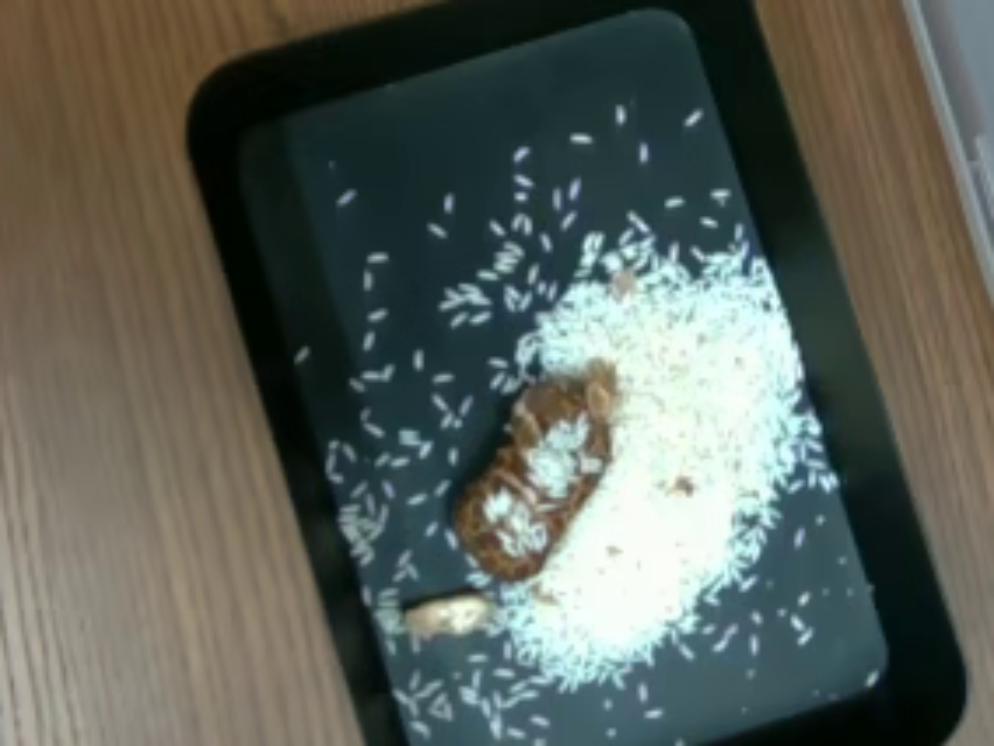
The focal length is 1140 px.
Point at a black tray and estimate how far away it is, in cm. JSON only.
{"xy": [372, 120], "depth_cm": 39.6}
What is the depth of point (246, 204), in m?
0.394
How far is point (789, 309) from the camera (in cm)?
39.4
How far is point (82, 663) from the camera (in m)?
0.387
